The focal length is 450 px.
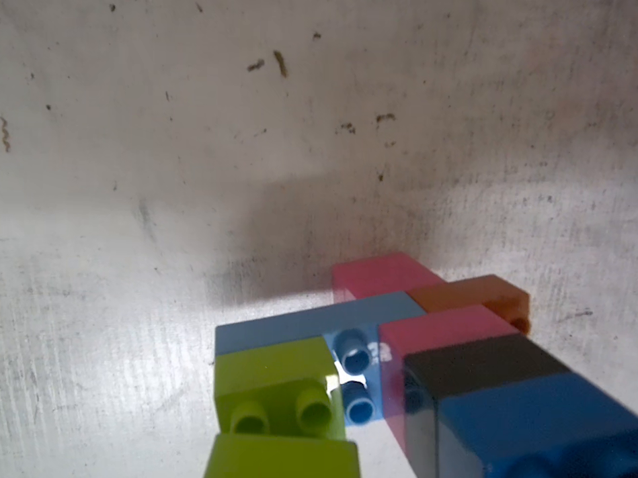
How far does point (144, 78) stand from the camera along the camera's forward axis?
15.6 centimetres

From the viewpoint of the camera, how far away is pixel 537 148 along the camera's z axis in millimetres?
194

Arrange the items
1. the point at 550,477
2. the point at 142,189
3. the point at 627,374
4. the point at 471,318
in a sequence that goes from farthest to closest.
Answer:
the point at 627,374
the point at 142,189
the point at 471,318
the point at 550,477

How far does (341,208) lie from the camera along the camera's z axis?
0.592 ft

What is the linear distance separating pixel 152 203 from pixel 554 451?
0.465 feet

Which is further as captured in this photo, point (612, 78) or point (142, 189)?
point (612, 78)

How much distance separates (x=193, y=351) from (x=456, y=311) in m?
0.10

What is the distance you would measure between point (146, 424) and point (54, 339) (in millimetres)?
51

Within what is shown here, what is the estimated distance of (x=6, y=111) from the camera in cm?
14.8

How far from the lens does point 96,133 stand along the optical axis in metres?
0.16

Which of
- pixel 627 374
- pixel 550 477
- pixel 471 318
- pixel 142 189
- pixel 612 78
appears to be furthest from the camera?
pixel 627 374

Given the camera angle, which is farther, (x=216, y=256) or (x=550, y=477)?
(x=216, y=256)

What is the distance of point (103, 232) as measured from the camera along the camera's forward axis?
0.16 metres

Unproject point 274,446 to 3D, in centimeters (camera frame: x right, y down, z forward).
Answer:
(-1.0, 4.3, 9.3)

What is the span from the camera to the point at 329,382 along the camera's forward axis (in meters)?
0.11

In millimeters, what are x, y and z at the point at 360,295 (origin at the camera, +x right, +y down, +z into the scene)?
(14, 19, 158)

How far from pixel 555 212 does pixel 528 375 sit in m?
0.12

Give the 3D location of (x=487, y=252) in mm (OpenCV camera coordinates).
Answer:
(70, 7, 199)

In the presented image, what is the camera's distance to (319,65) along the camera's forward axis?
0.553 feet

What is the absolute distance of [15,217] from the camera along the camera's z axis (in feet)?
0.51

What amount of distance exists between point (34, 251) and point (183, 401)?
8.1 centimetres

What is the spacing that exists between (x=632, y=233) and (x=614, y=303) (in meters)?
0.03

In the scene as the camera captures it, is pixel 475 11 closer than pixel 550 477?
No
